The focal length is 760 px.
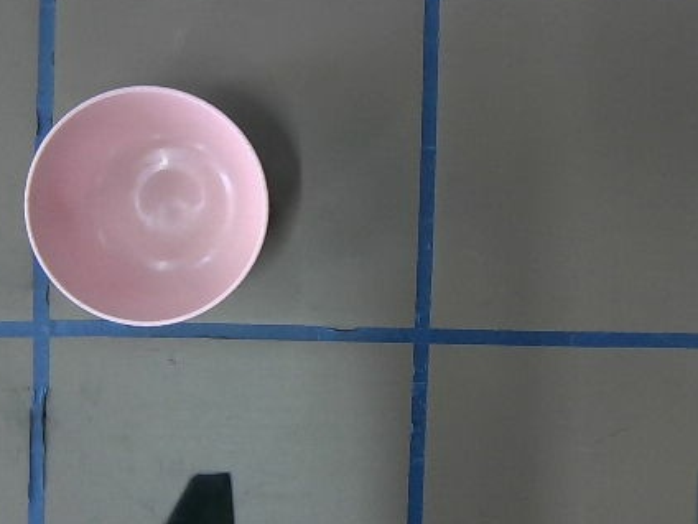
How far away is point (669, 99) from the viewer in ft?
1.57

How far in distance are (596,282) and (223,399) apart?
0.25m

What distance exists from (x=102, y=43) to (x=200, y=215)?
124mm

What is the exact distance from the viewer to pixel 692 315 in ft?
1.61

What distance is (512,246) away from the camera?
489 mm

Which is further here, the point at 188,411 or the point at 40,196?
the point at 188,411

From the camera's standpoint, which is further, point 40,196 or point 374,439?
point 374,439

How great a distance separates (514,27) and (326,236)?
181 mm

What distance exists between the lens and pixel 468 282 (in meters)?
0.49

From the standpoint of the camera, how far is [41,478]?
20.00 inches

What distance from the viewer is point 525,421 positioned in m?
0.50

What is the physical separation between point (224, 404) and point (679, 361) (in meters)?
0.30

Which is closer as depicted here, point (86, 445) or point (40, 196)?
point (40, 196)

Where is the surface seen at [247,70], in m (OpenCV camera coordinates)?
(-0.064, -0.122, 0.482)

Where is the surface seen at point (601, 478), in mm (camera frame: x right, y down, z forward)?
(167, 143, 501)

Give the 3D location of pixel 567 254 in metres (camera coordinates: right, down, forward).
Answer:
(0.142, -0.005, 0.489)

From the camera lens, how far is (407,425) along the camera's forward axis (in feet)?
1.64

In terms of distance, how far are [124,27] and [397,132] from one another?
0.18 metres

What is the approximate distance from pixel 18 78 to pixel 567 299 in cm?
37.5

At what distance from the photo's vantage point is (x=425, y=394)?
0.50 m

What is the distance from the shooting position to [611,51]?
47.6 cm
